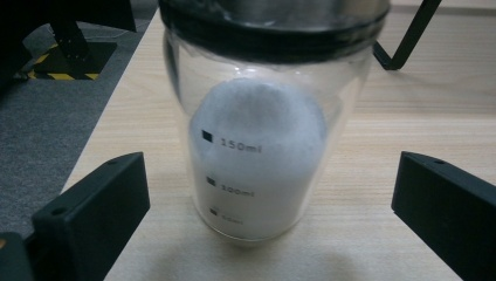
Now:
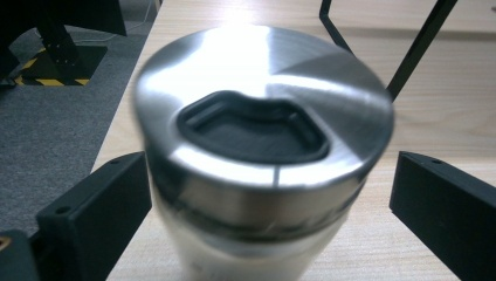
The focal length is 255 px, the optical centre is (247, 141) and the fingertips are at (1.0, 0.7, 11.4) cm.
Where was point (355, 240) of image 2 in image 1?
[362, 181]
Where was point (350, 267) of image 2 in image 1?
[357, 205]
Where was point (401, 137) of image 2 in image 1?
[414, 95]
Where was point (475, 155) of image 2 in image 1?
[492, 112]
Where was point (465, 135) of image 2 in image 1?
[480, 95]
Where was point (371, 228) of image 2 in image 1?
[379, 172]
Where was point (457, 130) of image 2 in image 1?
[472, 91]
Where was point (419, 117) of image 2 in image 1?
[432, 79]
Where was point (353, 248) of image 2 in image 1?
[361, 188]
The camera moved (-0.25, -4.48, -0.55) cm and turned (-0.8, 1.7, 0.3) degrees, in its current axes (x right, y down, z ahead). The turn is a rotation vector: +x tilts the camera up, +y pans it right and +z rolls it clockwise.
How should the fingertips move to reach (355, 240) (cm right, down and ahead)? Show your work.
Same point in image 1: (362, 181)
Lens distortion: small
Without the rotation = (362, 181) rotated by (0.8, -1.7, -0.3) degrees = (353, 176)
Disparity in y = 176 - 240 = -64 px
Pixels from centre = 176 - 141 = 35 px
Depth = (focal length × move down - pixels from centre × move ahead) / disparity = (255 × (-4.48) - 35 × (-0.55)) / (-64) = (-1142.4 - (-19.25)) / (-64) = -1123.15 / (-64) = 17.5 cm
Right of the camera = (x - centre x) × depth / focal length = (355 - 247) × 17.5 / 255 = 7.4 cm
Down from the camera = (y - centre y) × depth / focal length = (240 - 141) × 17.5 / 255 = 6.8 cm
From the fingertips = (right, down, depth) - fingertips = (7.4, 6.8, 17.5) - (1.0, 0.7, 11.4) = (6.4, 6.1, 6.1) cm
If I closed now, would that point be between the fingertips? no
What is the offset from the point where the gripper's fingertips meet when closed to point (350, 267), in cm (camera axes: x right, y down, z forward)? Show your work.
Same point in image 1: (357, 205)
Lens distortion: small
Without the rotation = (357, 205) rotated by (0.8, -1.7, -0.3) degrees = (348, 200)
Disparity in y = 200 - 267 = -67 px
Pixels from centre = 200 - 141 = 59 px
Depth = (focal length × move down - pixels from centre × move ahead) / disparity = (255 × (-4.48) - 59 × (-0.55)) / (-67) = (-1142.4 - (-32.45)) / (-67) = -1109.95 / (-67) = 16.6 cm
Right of the camera = (x - centre x) × depth / focal length = (350 - 247) × 16.6 / 255 = 6.7 cm
Down from the camera = (y - centre y) × depth / focal length = (267 - 141) × 16.6 / 255 = 8.2 cm
From the fingertips = (right, down, depth) - fingertips = (6.7, 8.2, 16.6) - (1.0, 0.7, 11.4) = (5.7, 7.5, 5.2) cm
If I closed now, would that point be between the fingertips? no
